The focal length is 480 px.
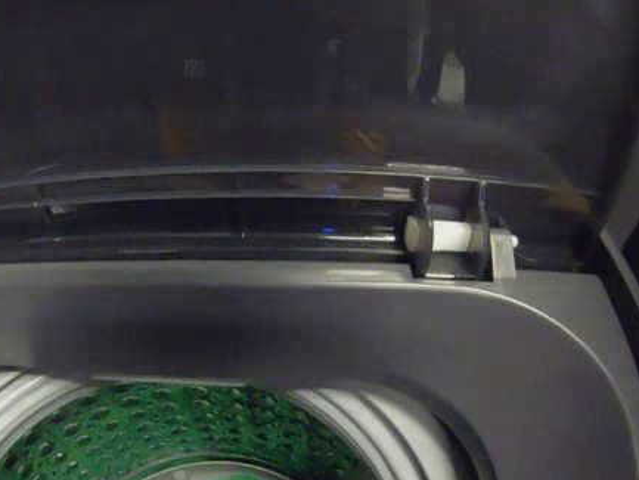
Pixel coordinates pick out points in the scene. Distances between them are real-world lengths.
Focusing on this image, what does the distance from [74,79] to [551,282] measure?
0.177 metres

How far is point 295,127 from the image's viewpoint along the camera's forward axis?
15.2cm

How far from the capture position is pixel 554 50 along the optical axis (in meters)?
0.132

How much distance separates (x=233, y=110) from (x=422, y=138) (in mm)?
61

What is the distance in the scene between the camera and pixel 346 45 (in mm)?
135

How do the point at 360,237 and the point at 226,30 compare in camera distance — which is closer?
the point at 226,30

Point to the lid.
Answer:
[102,11]

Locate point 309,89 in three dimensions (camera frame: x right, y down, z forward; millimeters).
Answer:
(-1, -54, 144)

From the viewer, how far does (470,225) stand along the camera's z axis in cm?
16.5

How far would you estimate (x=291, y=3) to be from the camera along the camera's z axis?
0.413 feet

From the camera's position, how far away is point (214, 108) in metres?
0.146

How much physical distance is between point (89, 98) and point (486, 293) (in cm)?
14.5

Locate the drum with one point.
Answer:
(160, 432)

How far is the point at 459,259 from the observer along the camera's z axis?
0.526 ft

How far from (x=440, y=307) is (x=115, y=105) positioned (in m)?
0.127

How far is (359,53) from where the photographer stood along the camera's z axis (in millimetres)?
137

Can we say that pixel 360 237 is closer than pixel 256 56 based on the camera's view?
No

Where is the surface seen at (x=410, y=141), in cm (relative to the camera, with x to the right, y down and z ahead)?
(3.1, -3.8, 15.6)
